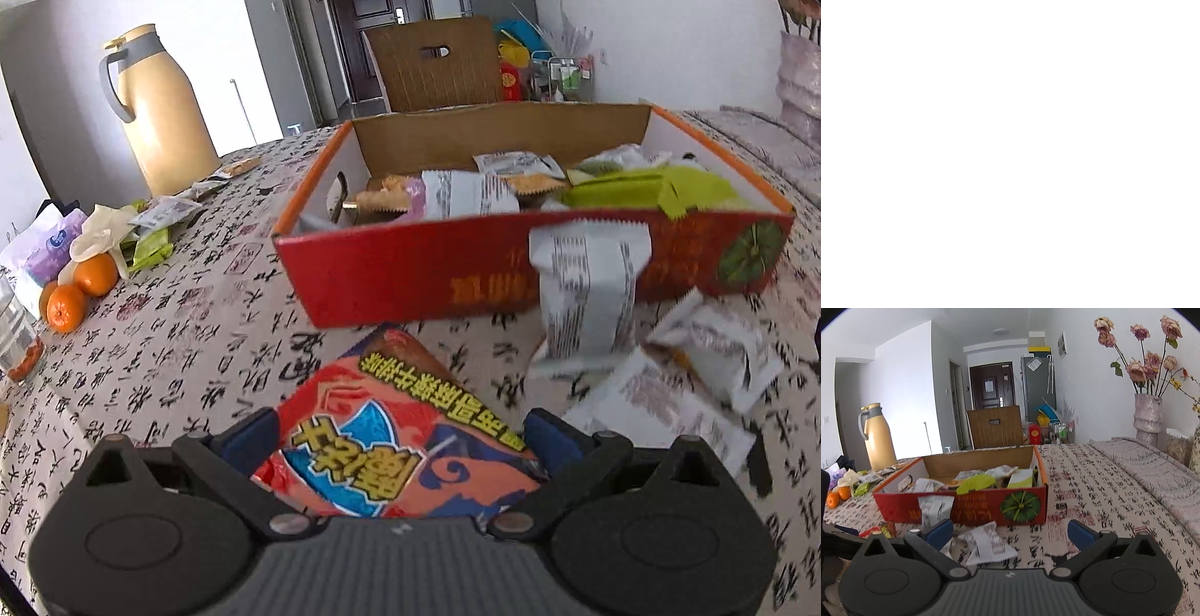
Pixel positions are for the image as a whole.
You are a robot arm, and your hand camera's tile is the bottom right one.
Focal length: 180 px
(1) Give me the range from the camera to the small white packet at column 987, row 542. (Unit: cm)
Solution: It's 20.4cm away.
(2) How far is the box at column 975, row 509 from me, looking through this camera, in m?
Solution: Depth: 0.259m.
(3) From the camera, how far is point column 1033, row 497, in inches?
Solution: 9.7in, roughly.
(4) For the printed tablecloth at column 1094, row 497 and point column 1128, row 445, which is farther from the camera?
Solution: It would be point column 1128, row 445.
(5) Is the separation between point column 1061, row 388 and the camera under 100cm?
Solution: nope
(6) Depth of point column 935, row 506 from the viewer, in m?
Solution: Around 0.240m.
